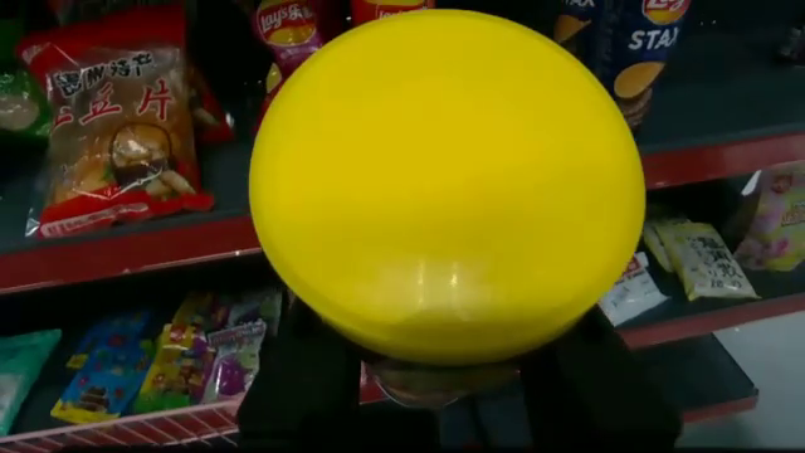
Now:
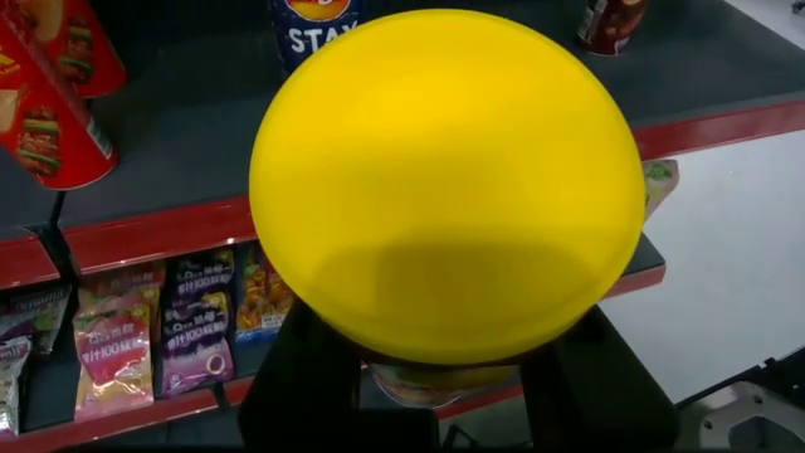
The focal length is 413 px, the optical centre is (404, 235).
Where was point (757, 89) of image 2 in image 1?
out of view
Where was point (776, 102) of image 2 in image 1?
out of view
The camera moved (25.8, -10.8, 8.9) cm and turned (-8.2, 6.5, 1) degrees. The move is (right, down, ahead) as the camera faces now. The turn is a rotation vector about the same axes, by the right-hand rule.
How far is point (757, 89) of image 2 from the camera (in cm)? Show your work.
Match in image 1: out of view, so can't triangulate
Depth by eye ≈ 48.6 cm
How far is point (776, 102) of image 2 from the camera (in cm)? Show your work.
Match in image 1: out of view, so can't triangulate
Depth by eye ≈ 48.6 cm
